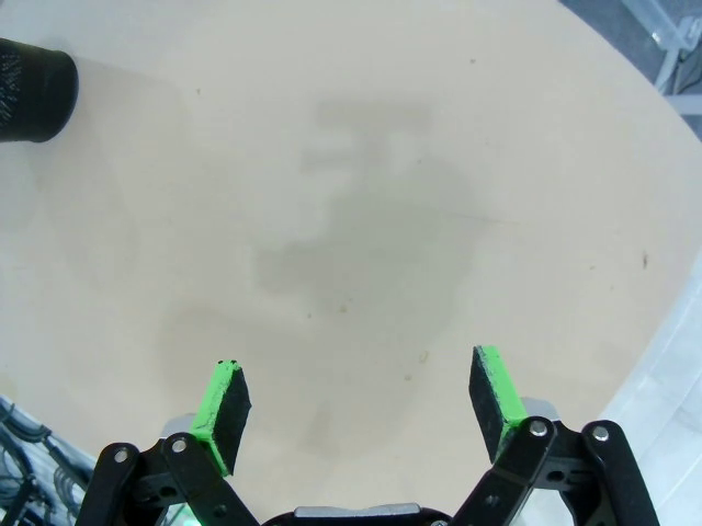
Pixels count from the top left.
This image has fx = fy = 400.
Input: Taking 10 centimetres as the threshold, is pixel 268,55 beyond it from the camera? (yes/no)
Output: Yes
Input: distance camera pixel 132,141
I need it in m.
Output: 0.257 metres
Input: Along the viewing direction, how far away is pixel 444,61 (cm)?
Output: 25.1 centimetres
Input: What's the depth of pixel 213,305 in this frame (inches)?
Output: 11.6 inches
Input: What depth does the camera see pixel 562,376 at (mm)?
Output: 325 millimetres
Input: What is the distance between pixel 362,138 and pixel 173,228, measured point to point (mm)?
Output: 153 millimetres
